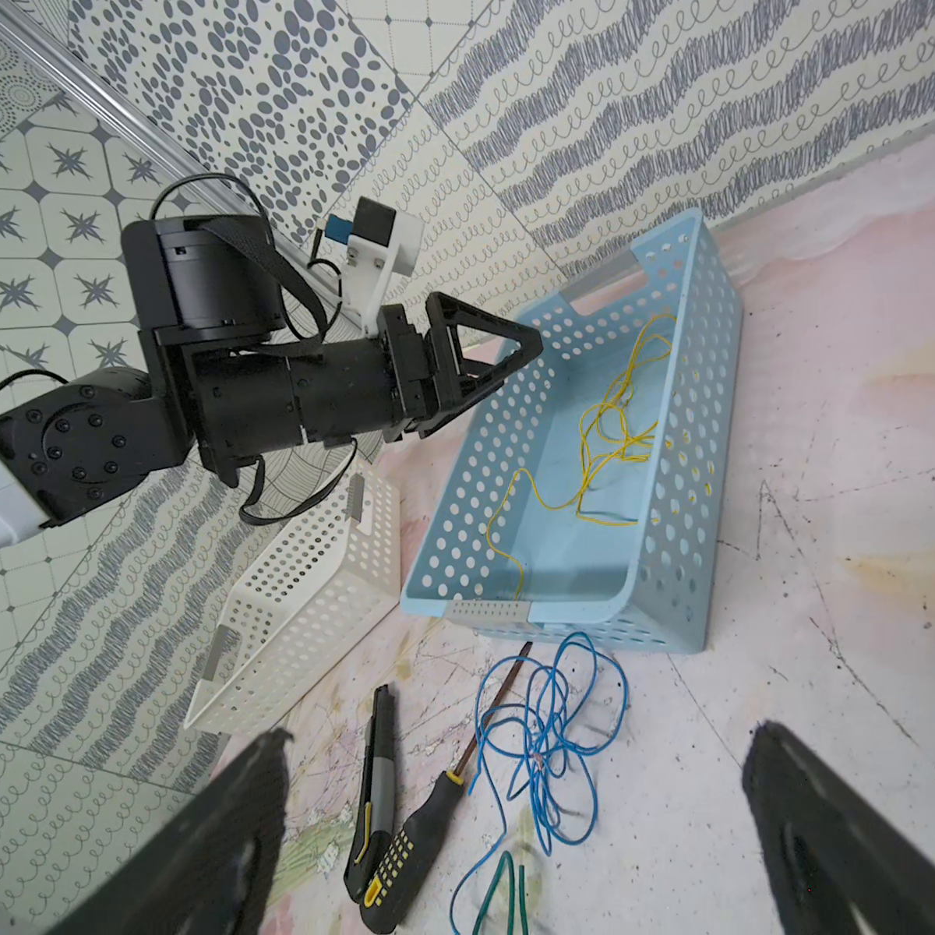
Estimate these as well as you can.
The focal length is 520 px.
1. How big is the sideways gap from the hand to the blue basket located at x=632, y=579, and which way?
right by 0.054m
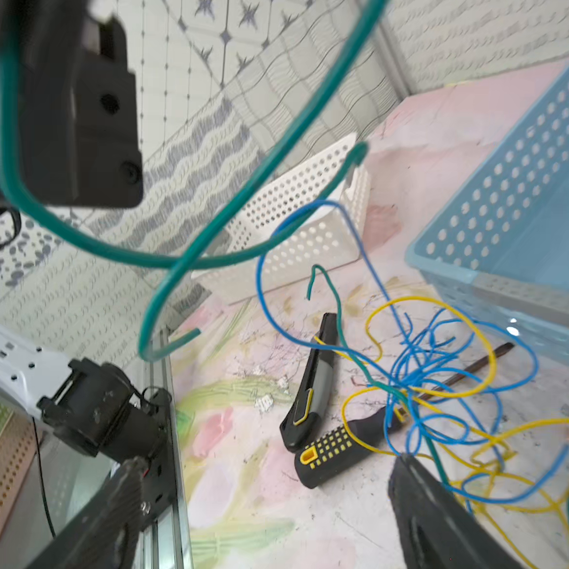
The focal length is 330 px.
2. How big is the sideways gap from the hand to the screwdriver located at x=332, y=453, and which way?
right by 0.052m
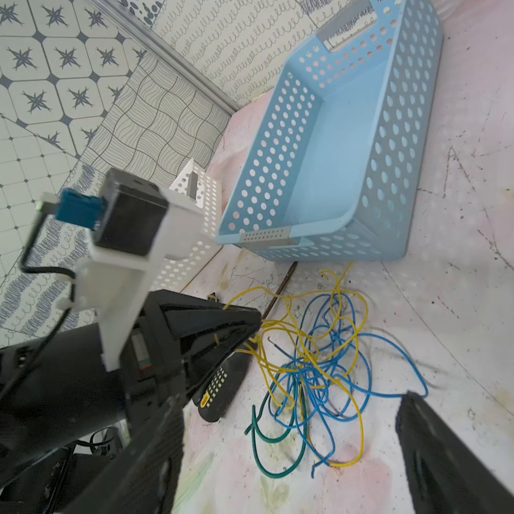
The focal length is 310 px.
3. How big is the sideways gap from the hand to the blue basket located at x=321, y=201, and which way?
right by 0.038m
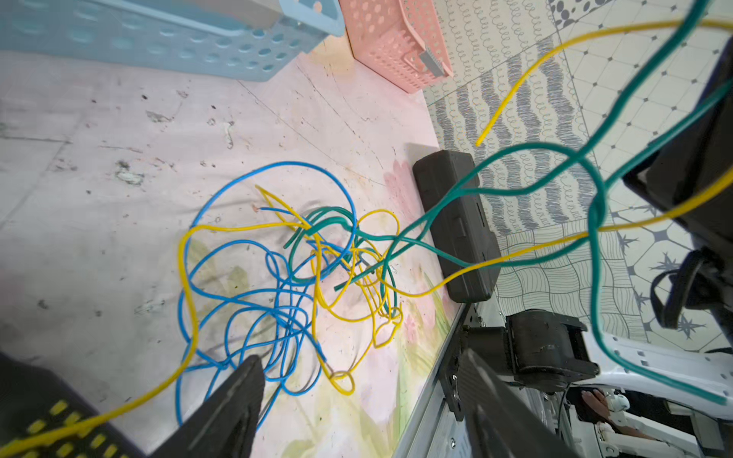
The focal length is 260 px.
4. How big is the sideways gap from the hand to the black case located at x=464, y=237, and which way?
right by 0.158m
